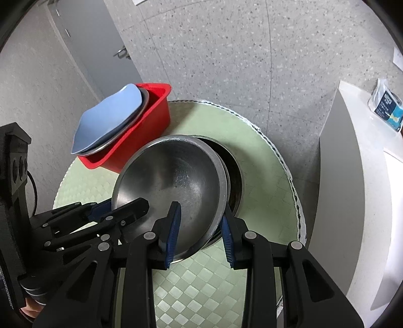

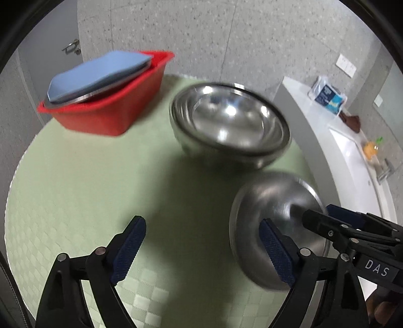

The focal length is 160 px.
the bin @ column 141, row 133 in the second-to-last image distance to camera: 25.1 cm.
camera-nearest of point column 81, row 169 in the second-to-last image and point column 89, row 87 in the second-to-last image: Point column 81, row 169 in the second-to-last image.
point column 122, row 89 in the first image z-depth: 31.2 cm.
